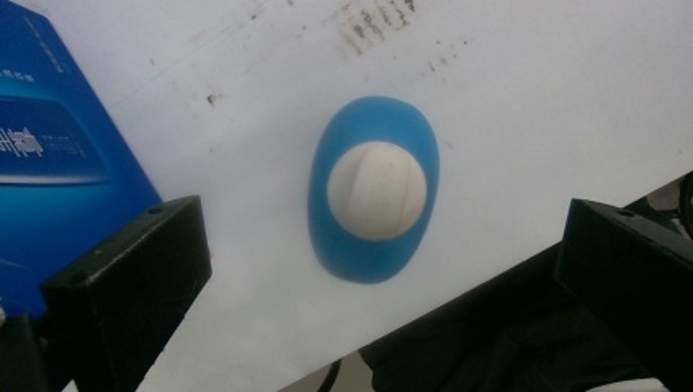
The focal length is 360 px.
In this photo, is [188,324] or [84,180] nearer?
[84,180]

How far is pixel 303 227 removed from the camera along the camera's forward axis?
1.025ft

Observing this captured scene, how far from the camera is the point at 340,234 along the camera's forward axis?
13.0 centimetres

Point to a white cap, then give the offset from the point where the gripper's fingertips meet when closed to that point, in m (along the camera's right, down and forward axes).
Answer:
(376, 190), offset (0.000, -0.009, -0.003)

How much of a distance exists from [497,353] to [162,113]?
44.0cm

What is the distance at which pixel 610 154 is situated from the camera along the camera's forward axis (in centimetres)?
29.5

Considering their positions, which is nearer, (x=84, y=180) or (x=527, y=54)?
(x=84, y=180)

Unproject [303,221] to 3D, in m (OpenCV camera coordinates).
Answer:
(-0.038, 0.022, 0.312)

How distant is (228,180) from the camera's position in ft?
1.014

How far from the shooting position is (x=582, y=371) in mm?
390

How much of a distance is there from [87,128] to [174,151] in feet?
0.206

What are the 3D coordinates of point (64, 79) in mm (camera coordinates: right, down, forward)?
(-219, -91, 273)

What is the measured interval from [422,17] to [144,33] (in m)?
0.230

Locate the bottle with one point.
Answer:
(371, 136)

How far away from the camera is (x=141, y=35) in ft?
0.966

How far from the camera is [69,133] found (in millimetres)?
247

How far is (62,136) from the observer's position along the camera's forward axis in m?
0.240

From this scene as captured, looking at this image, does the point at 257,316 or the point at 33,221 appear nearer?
the point at 33,221

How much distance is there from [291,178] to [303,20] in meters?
0.131
